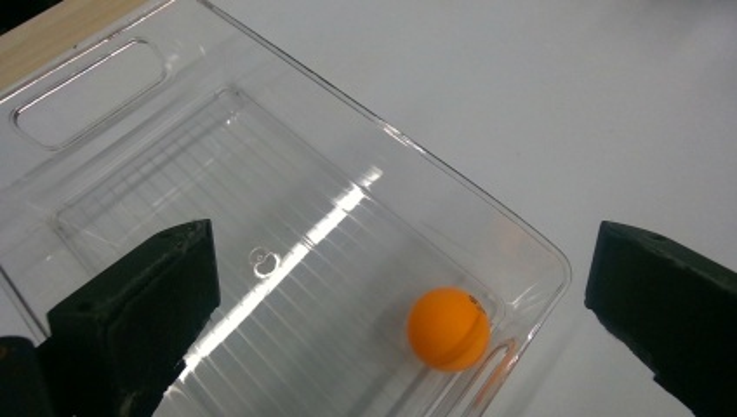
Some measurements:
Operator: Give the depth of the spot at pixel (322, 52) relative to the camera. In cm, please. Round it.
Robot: About 31 centimeters from the camera.
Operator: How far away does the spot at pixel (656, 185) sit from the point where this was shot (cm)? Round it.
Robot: It's 25 centimeters away.
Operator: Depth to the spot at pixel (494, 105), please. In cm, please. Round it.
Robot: Maybe 28 centimeters.
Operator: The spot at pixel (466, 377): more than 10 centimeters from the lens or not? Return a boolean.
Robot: true
